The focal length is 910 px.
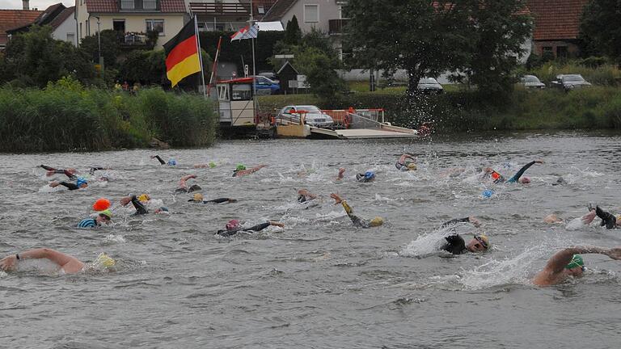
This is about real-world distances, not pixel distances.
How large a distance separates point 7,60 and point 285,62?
61.0ft

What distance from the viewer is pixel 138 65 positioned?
60.1m

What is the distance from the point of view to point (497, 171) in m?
23.6

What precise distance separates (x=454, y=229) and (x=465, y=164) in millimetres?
14265

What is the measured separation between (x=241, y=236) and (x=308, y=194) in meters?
3.65

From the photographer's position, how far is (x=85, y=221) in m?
15.3

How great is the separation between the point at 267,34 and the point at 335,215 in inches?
2061

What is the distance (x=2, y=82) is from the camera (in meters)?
48.3

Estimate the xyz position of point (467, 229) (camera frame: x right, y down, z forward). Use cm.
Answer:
(248, 86, 1438)

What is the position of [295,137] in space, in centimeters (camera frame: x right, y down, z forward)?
(-79, -193, 4778)

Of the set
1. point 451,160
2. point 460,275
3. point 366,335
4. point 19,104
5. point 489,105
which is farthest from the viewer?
point 489,105

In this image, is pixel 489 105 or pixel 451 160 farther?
pixel 489 105

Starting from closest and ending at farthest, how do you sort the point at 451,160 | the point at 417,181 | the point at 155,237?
the point at 155,237, the point at 417,181, the point at 451,160

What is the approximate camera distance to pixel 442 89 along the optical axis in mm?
56531

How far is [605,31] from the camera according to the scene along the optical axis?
55.0 metres

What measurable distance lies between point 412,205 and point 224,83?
3298 cm

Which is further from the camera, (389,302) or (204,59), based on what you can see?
(204,59)

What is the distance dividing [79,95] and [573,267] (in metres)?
30.2

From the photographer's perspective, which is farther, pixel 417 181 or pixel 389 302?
pixel 417 181

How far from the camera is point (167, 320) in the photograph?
31.0 ft

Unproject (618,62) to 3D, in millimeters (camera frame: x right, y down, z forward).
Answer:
(19160, -6956, 56531)

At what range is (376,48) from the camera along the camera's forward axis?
171 ft

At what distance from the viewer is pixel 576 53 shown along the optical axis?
6631 centimetres
